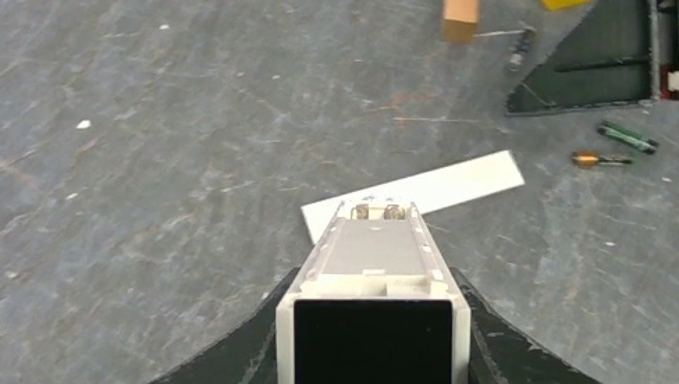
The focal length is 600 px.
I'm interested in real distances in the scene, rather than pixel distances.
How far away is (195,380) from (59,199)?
0.358 meters

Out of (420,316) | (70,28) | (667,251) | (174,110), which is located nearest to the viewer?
(420,316)

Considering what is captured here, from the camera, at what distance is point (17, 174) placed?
40.9 cm

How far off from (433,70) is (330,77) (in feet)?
0.256

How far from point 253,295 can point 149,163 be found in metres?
0.119

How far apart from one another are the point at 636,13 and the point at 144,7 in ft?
1.161

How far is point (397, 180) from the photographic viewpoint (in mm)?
412

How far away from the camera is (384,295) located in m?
0.096

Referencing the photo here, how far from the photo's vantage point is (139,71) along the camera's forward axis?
0.448 meters

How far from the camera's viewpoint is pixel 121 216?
0.397 m

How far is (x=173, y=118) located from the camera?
43.1 cm

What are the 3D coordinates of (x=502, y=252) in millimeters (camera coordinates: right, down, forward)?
(108, 40, 388)

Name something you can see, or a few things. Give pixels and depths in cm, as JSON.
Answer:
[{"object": "brown block", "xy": [459, 4], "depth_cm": 45.1}, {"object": "remote control", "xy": [374, 269], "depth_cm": 11.1}]

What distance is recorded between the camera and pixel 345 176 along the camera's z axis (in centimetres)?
41.2

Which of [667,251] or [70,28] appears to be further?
[70,28]

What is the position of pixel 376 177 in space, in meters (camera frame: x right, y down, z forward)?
(0.026, -0.010, 0.412)

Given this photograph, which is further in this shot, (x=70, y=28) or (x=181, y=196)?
(x=70, y=28)

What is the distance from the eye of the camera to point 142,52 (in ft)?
1.497
